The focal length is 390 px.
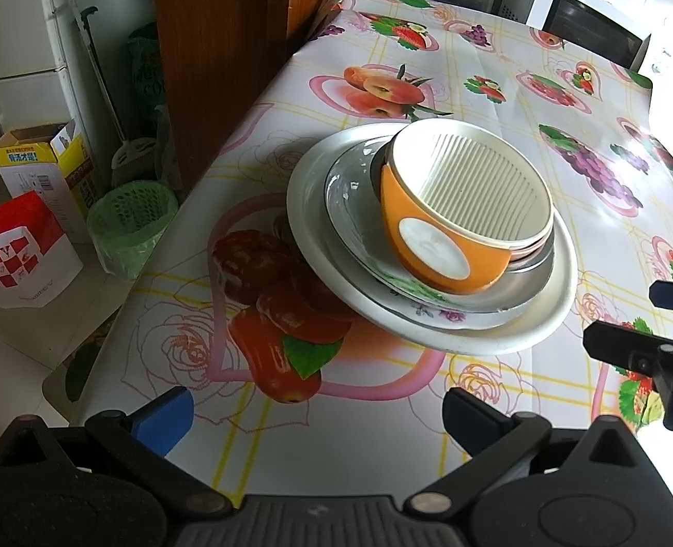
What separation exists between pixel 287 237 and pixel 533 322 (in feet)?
0.58

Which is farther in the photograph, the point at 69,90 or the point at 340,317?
the point at 69,90

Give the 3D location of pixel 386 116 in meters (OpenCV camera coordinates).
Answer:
(0.057, -0.178, 0.408)

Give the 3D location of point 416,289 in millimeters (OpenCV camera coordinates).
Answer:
(45, 9, 214)

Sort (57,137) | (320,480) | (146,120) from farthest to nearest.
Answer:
(146,120) → (57,137) → (320,480)

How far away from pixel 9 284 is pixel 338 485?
119.5 cm

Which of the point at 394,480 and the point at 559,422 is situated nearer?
the point at 394,480

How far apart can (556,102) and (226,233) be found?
2.075 ft

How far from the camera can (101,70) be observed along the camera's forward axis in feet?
2.92

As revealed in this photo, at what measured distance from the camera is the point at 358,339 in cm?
23.8

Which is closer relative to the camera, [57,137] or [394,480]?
[394,480]

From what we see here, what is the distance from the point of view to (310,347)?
0.23 metres

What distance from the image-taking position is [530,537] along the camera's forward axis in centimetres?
4.5

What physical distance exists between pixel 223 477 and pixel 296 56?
1.623ft

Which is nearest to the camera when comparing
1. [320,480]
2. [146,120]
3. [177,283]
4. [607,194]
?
[320,480]

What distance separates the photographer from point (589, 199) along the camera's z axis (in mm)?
386

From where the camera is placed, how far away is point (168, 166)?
3.640 feet

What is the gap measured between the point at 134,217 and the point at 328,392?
104.5 cm

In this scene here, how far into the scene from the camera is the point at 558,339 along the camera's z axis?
0.26 meters

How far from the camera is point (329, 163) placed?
0.923 feet

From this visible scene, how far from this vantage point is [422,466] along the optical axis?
19.6 centimetres

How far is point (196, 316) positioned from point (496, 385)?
7.84 inches

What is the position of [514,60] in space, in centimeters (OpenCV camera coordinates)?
(38.0, -45.7, 66.7)
